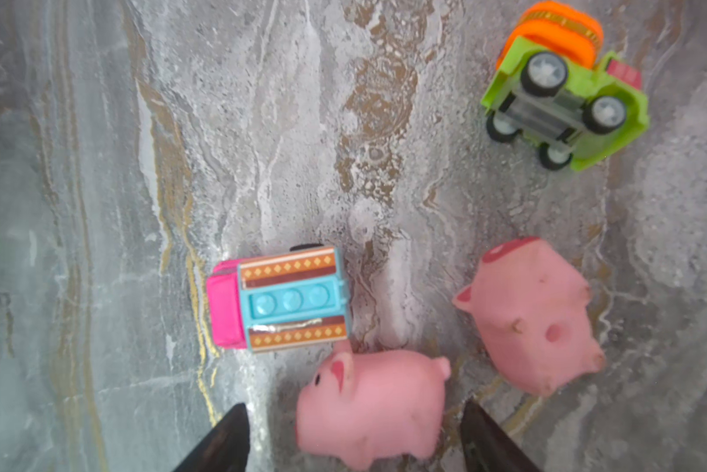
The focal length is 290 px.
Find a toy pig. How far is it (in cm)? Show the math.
Pixel: (369, 412)
Endpoints: (299, 396), (441, 421)
Size in pixels = √((441 - 299)² + (421 - 396)²) = 144 px
Actual size ≈ 4.3 cm
Distance = focal length × actual size / size in pixels = 290 × 4.3 / 144 = 8.7 cm
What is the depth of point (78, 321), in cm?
11.8
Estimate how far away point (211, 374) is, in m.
0.113
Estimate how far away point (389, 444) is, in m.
0.082
